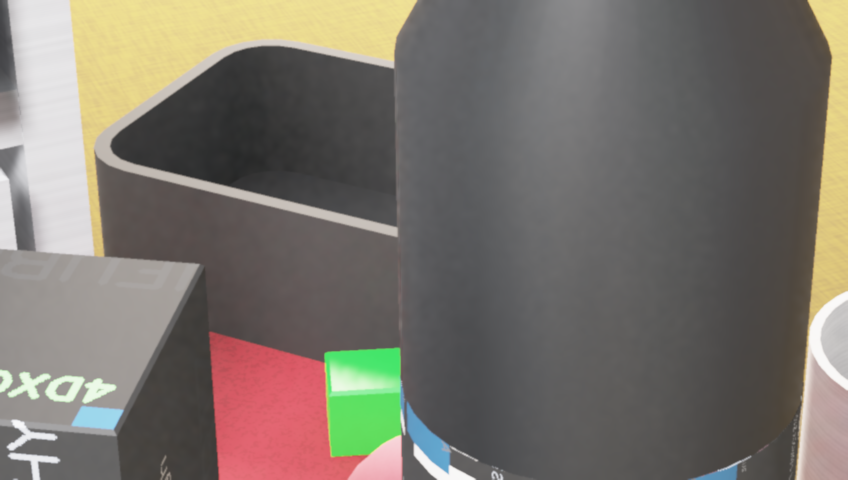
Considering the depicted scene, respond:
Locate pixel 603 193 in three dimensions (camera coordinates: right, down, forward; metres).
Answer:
(0.034, -0.009, 0.407)

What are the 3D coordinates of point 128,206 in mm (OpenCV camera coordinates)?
(-106, -12, 780)

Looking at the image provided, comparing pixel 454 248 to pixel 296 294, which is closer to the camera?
pixel 454 248

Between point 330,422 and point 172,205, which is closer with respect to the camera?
point 330,422

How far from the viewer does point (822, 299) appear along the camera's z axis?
80.6cm

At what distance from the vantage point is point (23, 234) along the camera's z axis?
0.60m

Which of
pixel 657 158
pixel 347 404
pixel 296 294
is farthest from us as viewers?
pixel 296 294

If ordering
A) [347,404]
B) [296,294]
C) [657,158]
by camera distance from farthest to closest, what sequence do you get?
[296,294] > [347,404] > [657,158]

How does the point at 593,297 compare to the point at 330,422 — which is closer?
the point at 593,297

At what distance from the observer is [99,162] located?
2.569 ft

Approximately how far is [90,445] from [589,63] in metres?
0.11

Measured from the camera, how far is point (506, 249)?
42.0cm

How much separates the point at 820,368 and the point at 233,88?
0.33 metres

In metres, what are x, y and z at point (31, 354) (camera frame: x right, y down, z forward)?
(-0.072, 0.021, 0.401)

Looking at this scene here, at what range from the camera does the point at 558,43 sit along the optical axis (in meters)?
0.40

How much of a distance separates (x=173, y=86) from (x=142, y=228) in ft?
0.25

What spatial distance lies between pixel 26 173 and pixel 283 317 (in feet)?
0.66

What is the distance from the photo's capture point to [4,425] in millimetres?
382

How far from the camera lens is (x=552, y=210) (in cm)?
41.1

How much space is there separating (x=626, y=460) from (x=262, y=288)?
0.35 meters

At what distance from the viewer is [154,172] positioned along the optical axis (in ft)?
2.53

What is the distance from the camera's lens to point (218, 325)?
0.79 metres

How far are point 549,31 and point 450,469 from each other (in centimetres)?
10.2
